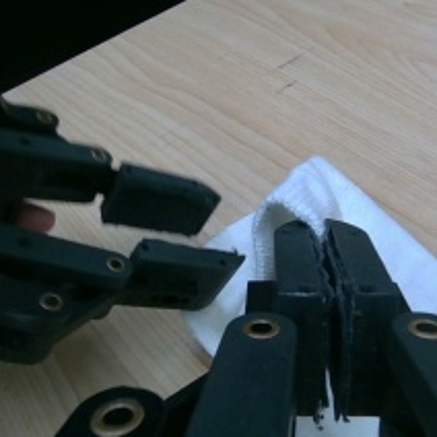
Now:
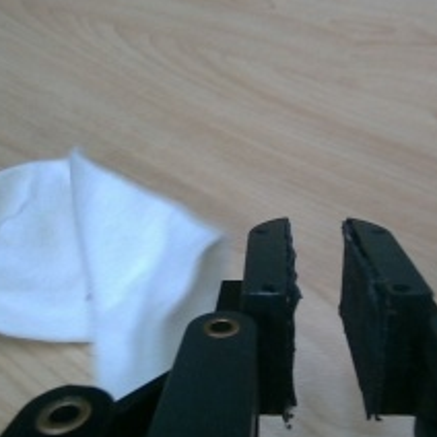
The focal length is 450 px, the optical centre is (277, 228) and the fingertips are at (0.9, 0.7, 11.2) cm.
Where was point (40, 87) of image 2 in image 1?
[370, 124]
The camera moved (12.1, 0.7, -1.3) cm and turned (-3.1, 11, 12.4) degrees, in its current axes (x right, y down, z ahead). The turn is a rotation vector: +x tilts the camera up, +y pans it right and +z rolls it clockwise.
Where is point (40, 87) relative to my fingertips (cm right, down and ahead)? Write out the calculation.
Match in image 1: (370, 124)
Lens distortion: small
Without the rotation = (370, 124) rotated by (3.1, -11, -12.4) degrees = (257, 92)
Disparity in x = 257 - 40 = 217 px
Pixels from centre = 257 - 277 = -20 px
Depth = (focal length · move right - pixels from centre · move ahead) / disparity = (450 · 12.1 - (-20) · (-1.3)) / 217 = (5445 - 26) / 217 = 5419 / 217 = 25.0 cm
Right of the camera ≈ -13.4 cm
Down from the camera ≈ -7.9 cm
From the fingertips = (right, down, depth) - fingertips = (-13.4, -7.9, 25.0) - (0.9, 0.7, 11.2) = (-14.3, -8.6, 13.8) cm
Is that point where the fingertips would close? no
